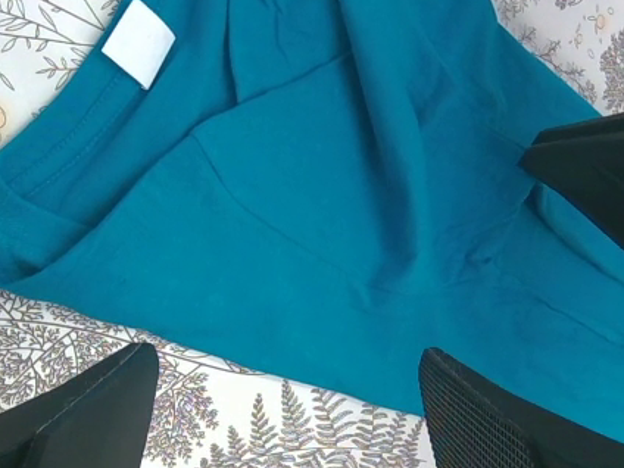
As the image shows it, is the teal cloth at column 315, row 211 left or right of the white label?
right
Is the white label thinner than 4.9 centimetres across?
yes
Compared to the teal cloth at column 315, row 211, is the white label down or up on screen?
up
